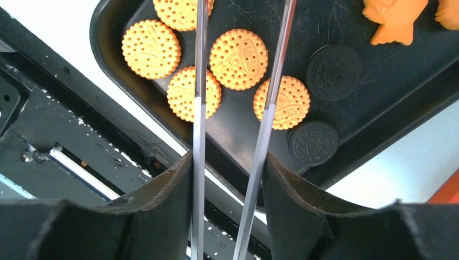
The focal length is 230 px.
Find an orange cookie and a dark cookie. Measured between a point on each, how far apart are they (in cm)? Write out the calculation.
Orange cookie: at (238, 60), depth ≈ 19.2 cm
Dark cookie: at (333, 74), depth ≈ 18.9 cm
Difference in the image plane ≈ 7.8 cm
Depth difference = 19.2 - 18.9 = 0.3 cm
Straight-line distance = sqrt(difference in the image plane^2 + depth difference^2) = sqrt(7.8^2 + 0.3^2) = 7.8 cm
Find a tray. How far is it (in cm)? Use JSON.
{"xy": [405, 90], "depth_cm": 20.1}
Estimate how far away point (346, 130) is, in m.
0.216
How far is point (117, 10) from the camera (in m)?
0.182
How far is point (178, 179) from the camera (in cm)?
9.8
